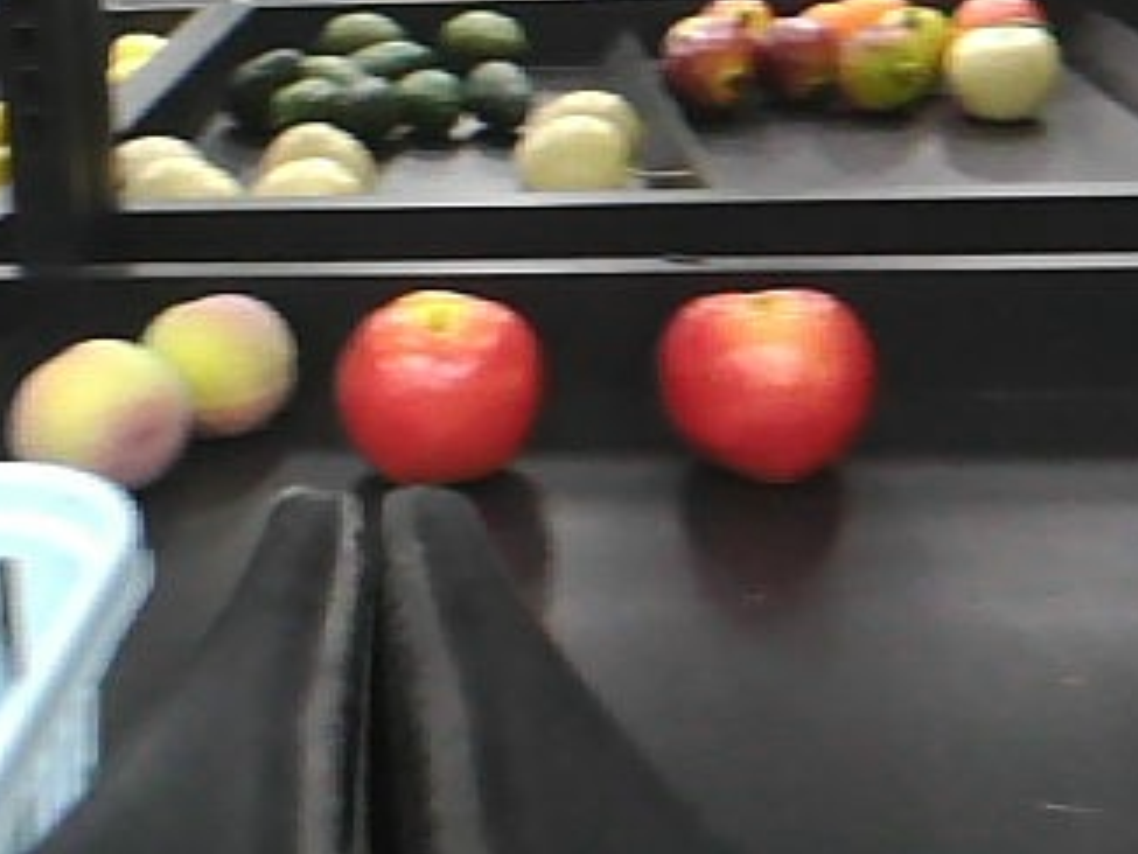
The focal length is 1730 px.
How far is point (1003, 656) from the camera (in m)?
0.666
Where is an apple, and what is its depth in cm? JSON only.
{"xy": [999, 68], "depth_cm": 139.9}
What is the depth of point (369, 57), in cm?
156.3
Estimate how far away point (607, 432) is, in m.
0.887
